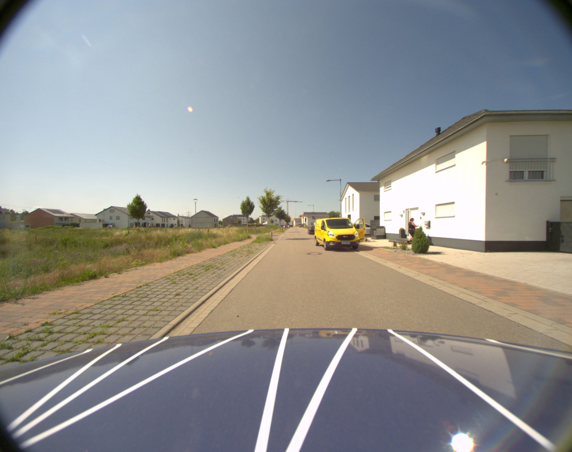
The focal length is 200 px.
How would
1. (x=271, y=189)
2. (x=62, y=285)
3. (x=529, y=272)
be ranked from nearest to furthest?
(x=62, y=285) → (x=529, y=272) → (x=271, y=189)

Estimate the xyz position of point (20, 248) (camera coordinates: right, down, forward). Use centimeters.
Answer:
(-2054, 155, 1548)

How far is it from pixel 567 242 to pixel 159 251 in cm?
1736

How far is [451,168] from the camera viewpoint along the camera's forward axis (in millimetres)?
10604

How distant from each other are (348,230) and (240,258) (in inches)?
246

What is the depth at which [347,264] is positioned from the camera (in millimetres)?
8288

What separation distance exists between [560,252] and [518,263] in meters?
2.99

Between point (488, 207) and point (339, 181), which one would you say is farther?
point (339, 181)

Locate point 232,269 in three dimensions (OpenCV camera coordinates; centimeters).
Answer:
(-211, 159, 769)

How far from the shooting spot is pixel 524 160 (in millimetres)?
8708

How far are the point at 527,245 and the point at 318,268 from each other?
9341 mm

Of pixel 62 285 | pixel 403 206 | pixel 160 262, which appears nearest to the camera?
pixel 62 285

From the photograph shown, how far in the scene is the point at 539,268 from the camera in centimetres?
628

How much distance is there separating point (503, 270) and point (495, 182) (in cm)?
460

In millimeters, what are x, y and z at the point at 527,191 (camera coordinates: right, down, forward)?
(10338, -1602, 8636)

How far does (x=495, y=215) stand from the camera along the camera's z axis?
8708 millimetres

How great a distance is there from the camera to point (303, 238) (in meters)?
24.4

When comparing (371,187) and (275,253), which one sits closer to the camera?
(275,253)

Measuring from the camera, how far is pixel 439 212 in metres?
11.6

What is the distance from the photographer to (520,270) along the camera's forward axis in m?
6.16

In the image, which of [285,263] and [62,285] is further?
[285,263]

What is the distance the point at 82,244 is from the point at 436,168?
28.7 metres

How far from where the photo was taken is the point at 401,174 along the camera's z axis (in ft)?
50.8
